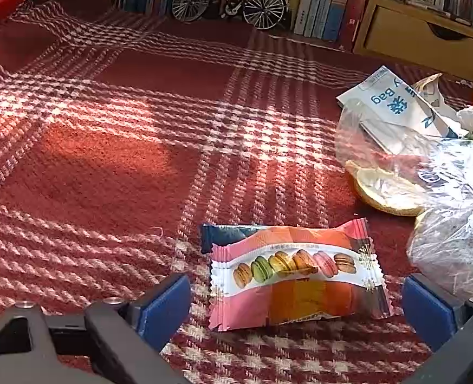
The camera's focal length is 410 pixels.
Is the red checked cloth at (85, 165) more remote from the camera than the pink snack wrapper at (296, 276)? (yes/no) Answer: yes
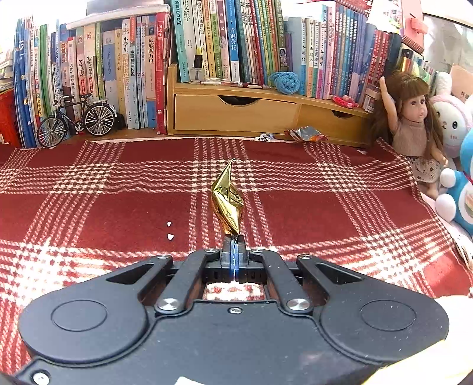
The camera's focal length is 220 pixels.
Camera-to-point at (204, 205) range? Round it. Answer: 26 cm
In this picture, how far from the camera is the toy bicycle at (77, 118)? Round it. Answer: 35 cm
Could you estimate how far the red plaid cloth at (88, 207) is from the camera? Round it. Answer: 22 cm
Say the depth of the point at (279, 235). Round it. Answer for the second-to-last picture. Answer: 19 cm
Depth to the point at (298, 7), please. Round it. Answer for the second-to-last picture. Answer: 57 cm
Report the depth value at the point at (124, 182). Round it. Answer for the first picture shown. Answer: 24 cm
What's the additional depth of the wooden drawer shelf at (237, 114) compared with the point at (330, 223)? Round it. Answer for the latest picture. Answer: 15 cm
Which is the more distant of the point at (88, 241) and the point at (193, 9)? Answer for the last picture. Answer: the point at (193, 9)
